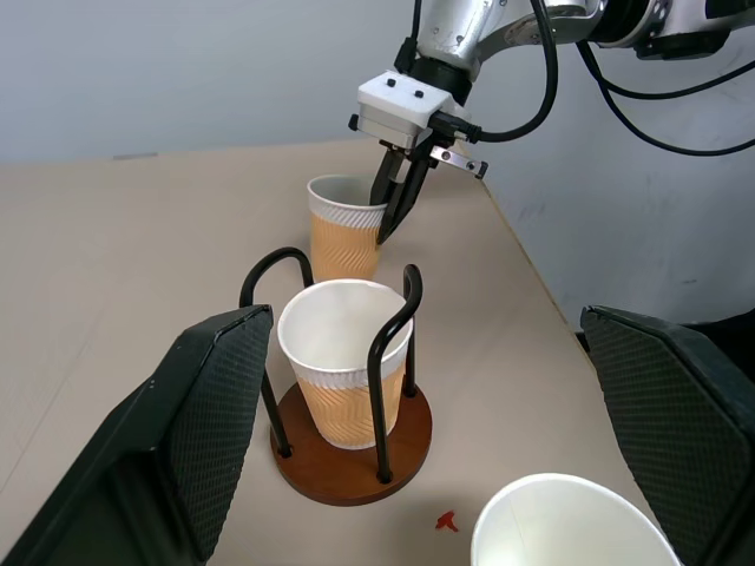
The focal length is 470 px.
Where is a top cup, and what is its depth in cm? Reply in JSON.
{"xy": [345, 218], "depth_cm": 36.7}
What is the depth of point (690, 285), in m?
1.123
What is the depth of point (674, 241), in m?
1.027
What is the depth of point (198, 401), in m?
0.067
